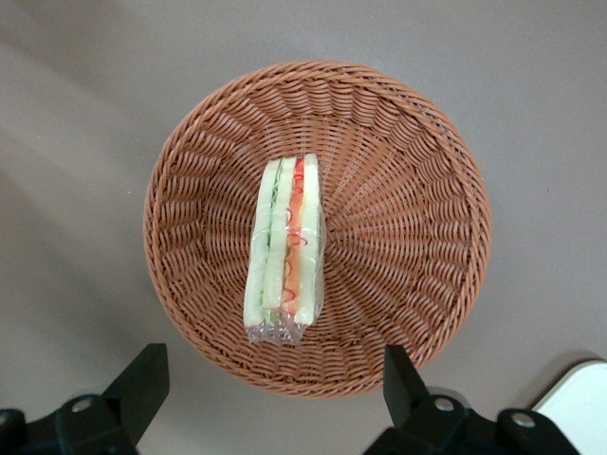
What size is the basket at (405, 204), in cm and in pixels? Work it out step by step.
Physical size ≈ 29.0 cm
Opposite edges: (144, 228), (489, 228)
Apparent size = 489 - 144 = 345 px
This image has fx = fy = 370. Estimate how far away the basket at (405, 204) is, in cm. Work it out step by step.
Depth = focal length × physical size / apparent size = 370 × 29.0 / 345 = 31.1 cm
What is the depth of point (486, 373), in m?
0.382
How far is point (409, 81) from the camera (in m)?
0.328
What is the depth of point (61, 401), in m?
0.431
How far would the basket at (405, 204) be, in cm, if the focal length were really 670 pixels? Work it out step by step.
Depth = focal length × physical size / apparent size = 670 × 29.0 / 345 = 56.3 cm
